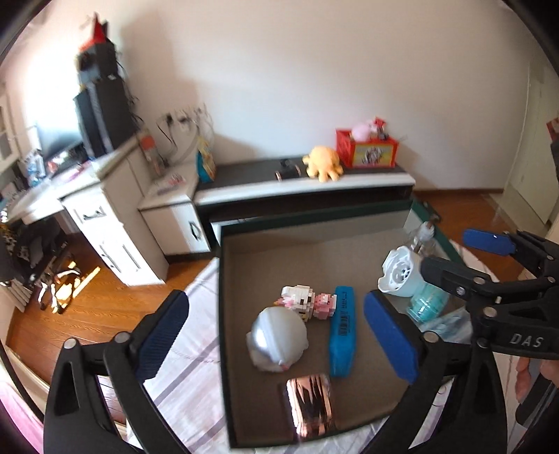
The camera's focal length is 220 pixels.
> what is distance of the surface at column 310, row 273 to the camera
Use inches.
10.2 in
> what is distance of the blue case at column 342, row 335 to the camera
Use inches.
7.1 in
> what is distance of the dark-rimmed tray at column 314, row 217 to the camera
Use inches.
10.5 in
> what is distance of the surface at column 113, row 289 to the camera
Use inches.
41.6 in
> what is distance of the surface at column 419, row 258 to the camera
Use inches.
8.1 in
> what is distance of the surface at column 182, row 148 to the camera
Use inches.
43.3 in
